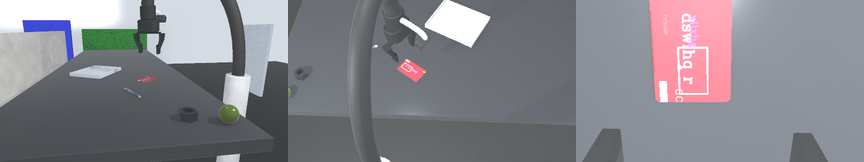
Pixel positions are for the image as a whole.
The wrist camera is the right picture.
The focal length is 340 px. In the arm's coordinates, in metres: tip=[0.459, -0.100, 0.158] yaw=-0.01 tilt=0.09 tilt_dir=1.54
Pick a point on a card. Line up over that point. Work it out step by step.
Card: at (691, 40)
Going straight down, the gripper lands at: (707, 57)
Gap right in the picture ≈ -0.011 m
Gap up in the picture ≈ 0.012 m
Picture right, in the arm's axes = (cos(yaw), sin(yaw)) = (cos(-0.01), sin(-0.01)) = (1.000, -0.010)
Picture up, in the arm's axes = (-sin(yaw), cos(yaw)) = (0.010, 1.000)
Move = gap right * picture right + gap up * picture up = -0.011 * (1.000, -0.010) + 0.012 * (0.010, 1.000) = (-0.011, 0.012) m
Target = tip + move = (0.459, -0.100) + (-0.011, 0.012) = (0.448, -0.088) m
Distance to move = sqrt((-0.011)^2 + 0.012^2) = 0.016 m
Lined up to begin with (within 0.02 m)? 0.016 < 0.02, so yes
